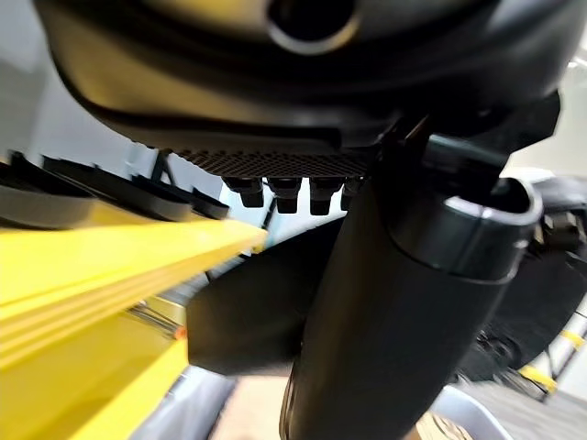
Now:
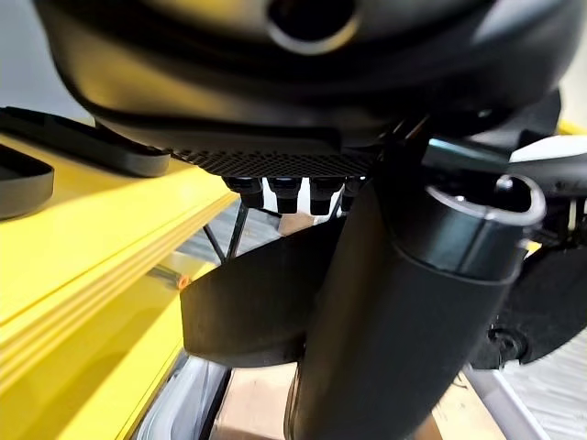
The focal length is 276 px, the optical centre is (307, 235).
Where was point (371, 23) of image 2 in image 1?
on the gripper
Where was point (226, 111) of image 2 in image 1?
on the gripper
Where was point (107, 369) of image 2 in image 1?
[89, 415]
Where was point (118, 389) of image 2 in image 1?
[96, 437]
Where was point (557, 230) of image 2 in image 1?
hidden
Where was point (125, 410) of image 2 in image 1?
out of view
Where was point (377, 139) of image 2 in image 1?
on the gripper
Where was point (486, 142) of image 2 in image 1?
moved
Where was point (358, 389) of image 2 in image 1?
on the gripper
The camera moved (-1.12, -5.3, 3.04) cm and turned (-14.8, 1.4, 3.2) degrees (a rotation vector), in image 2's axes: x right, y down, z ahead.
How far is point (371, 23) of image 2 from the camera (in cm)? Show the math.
Match in image 1: it moves with the camera, so can't triangulate
Depth by eye: about 3.7 cm
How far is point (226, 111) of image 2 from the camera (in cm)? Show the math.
Match in image 1: it moves with the camera, so can't triangulate
Depth by eye: about 4.9 cm
